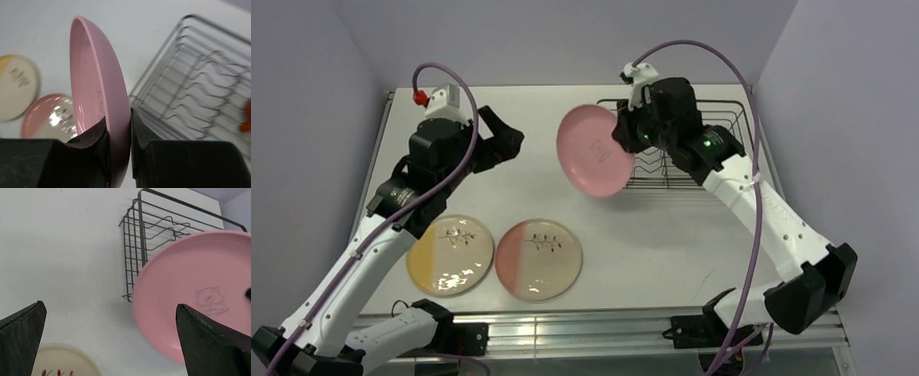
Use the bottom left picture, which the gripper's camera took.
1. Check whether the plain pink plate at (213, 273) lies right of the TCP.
Yep.
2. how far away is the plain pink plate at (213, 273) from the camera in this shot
27.8 centimeters.
